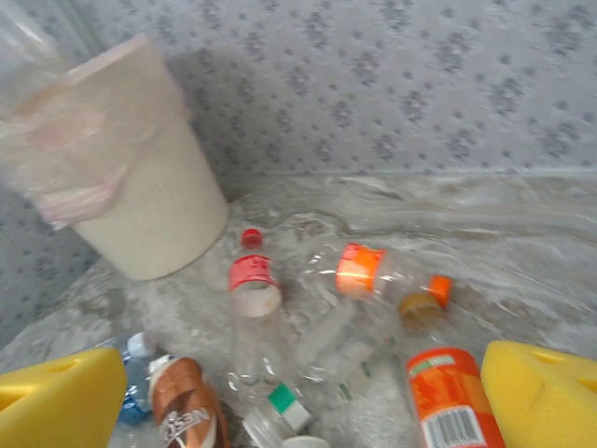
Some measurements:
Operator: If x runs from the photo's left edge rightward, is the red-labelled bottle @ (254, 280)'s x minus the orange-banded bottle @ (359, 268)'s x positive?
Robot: no
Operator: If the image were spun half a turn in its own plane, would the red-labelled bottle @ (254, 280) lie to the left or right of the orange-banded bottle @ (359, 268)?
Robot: right
